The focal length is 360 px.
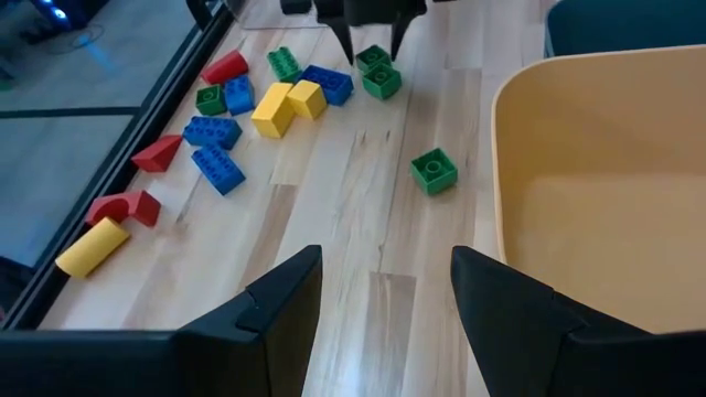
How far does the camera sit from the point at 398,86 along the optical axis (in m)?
0.416

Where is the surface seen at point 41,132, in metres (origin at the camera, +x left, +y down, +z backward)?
(1.910, -0.417, -2.142)

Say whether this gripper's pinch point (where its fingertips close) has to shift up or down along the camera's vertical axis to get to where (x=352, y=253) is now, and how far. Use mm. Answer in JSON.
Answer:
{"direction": "down", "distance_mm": 26}

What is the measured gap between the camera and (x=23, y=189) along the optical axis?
74.10 inches

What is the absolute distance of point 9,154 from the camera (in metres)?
2.084

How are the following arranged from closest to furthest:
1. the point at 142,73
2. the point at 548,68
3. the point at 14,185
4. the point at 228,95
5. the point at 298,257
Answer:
the point at 298,257
the point at 548,68
the point at 228,95
the point at 14,185
the point at 142,73

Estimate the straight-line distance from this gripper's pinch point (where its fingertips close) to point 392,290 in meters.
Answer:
0.190

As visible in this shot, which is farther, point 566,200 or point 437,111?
point 437,111

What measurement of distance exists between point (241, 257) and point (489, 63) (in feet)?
1.136

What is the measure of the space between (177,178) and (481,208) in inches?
13.35

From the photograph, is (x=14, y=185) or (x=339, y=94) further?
(x=14, y=185)

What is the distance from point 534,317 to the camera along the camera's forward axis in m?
0.065

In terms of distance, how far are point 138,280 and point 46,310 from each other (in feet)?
0.317

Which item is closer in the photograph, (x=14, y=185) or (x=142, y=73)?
(x=14, y=185)

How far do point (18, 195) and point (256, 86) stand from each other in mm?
2152

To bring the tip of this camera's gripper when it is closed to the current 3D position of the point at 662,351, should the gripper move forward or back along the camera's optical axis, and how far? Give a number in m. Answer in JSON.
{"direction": "back", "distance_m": 0.069}

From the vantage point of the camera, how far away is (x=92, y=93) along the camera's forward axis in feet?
7.395

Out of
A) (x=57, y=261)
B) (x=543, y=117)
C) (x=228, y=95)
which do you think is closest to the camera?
(x=543, y=117)

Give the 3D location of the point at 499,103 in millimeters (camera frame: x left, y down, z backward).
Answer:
(-89, -62, -222)

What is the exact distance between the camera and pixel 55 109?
7.357 ft

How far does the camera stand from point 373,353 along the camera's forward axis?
0.880 ft

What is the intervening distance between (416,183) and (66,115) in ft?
8.742

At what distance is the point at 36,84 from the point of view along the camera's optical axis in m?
2.476

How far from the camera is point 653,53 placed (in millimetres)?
216

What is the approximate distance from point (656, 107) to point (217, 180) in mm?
378

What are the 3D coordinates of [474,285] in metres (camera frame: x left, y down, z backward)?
(-0.030, 0.021, -0.089)

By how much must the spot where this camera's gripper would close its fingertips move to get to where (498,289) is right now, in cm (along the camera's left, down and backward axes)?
(-2.1, 0.0, 3.2)
